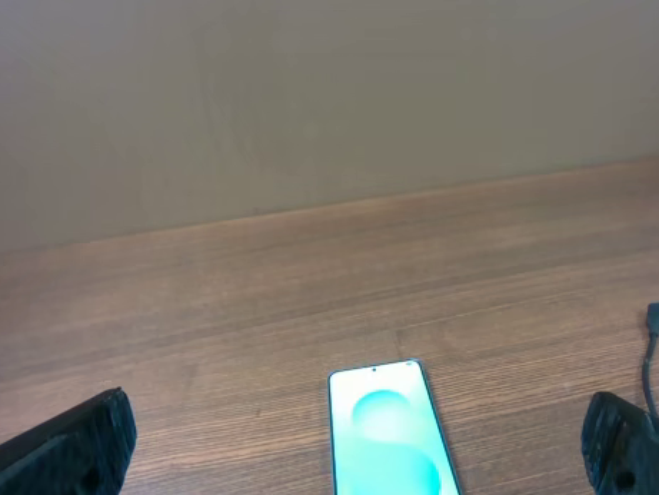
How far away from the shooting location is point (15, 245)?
62.1 centimetres

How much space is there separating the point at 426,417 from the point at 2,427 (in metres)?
0.307

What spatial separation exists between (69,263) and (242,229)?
0.205 metres

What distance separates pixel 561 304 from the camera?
38.4 centimetres

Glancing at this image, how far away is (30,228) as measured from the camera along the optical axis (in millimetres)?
612

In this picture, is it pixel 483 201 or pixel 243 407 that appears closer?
pixel 243 407

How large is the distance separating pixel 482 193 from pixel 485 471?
40.5cm

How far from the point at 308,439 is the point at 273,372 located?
7.2cm

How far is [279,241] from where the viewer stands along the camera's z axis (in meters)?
0.555

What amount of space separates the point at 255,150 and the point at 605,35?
46.3 cm

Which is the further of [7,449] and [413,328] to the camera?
[413,328]

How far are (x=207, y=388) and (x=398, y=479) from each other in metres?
0.165

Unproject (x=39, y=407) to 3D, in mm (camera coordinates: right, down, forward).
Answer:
(-220, 121, 367)

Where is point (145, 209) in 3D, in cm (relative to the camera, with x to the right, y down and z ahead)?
(-23.5, -4.9, 61.4)

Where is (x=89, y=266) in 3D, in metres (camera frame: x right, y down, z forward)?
(-0.277, 0.023, 0.559)

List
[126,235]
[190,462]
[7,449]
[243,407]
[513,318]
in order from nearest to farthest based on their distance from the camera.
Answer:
[7,449]
[190,462]
[243,407]
[513,318]
[126,235]

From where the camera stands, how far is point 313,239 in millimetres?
548

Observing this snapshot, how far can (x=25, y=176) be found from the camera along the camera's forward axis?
581 mm

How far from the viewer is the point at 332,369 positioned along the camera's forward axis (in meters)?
0.355

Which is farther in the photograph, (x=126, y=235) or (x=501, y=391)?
(x=126, y=235)

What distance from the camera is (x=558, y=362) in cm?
32.6

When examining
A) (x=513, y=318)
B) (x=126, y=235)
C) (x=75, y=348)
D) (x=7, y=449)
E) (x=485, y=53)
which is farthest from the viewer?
(x=126, y=235)

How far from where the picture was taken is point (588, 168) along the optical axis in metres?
0.629
